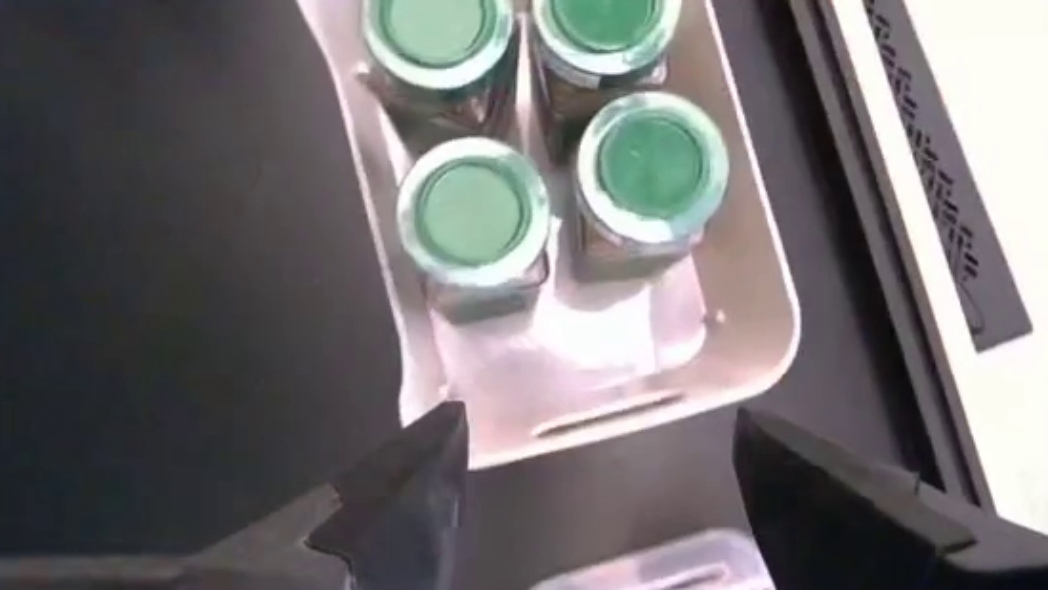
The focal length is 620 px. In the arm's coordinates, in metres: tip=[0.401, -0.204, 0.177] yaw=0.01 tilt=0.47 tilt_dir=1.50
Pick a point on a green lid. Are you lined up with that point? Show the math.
Green lid: pixel (438, 18)
Going straight down, the gripper lands at: (555, 406)
Offset right in the image ≈ -0.041 m
Offset up in the image ≈ 0.116 m
Image right, in the arm's axes = (cos(yaw), sin(yaw)) = (cos(0.01), sin(0.01)) = (1.000, 0.010)
Image up, in the arm's axes = (-sin(yaw), cos(yaw)) = (-0.010, 1.000)
Move = offset right × image right + offset up × image up = -0.041 × (1.000, 0.010) + 0.116 × (-0.010, 1.000) = (-0.042, 0.116) m
Goal = tip + move = (0.401, -0.204) + (-0.042, 0.116) = (0.359, -0.088) m
Distance to move = √((-0.042)² + 0.116²) = 0.123 m
Lined up (within 0.02 m)? 0.123 ≥ 0.02, so no
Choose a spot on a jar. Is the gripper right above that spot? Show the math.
Jar: pixel (472, 193)
Going straight down, the gripper lands at: (555, 406)
Offset right in the image ≈ -0.030 m
Offset up in the image ≈ 0.065 m
Image right, in the arm's axes = (cos(yaw), sin(yaw)) = (cos(0.01), sin(0.01)) = (1.000, 0.010)
Image up, in the arm's axes = (-sin(yaw), cos(yaw)) = (-0.010, 1.000)
Move = offset right × image right + offset up × image up = -0.030 × (1.000, 0.010) + 0.065 × (-0.010, 1.000) = (-0.031, 0.065) m
Goal = tip + move = (0.401, -0.204) + (-0.031, 0.065) = (0.370, -0.139) m
Distance to move = √((-0.031)² + 0.065²) = 0.072 m
Lined up (within 0.02 m)? 0.072 ≥ 0.02, so no
